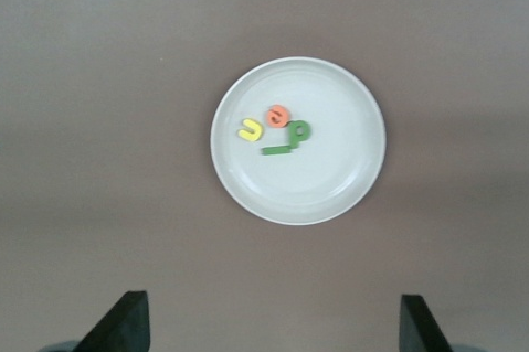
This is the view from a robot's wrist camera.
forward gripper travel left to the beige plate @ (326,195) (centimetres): 36
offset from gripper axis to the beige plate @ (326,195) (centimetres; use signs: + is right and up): (4, -4)
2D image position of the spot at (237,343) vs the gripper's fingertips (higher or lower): lower
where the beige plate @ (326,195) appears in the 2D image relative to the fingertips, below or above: above
